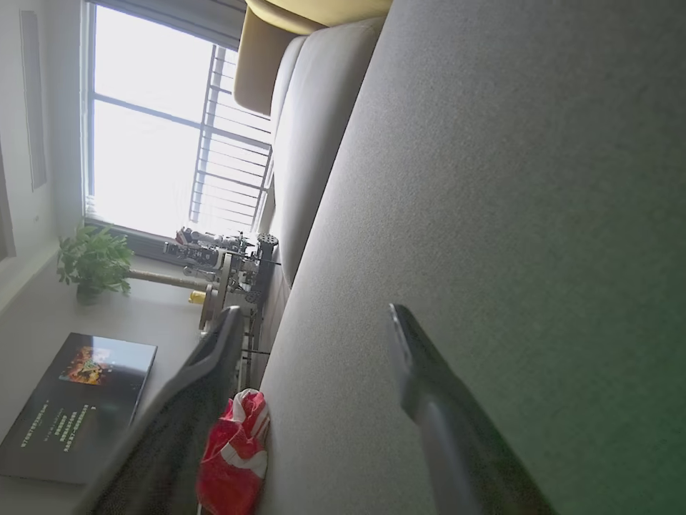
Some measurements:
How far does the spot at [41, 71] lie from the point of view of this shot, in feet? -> As far as I can tell, the spot at [41, 71] is 9.9 feet from the camera.
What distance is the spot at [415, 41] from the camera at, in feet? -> From the lens, the spot at [415, 41] is about 0.9 feet away.
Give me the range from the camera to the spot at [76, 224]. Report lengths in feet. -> The distance between the lens and the spot at [76, 224] is 12.6 feet.
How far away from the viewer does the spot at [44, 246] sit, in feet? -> From the lens, the spot at [44, 246] is about 11.8 feet away.
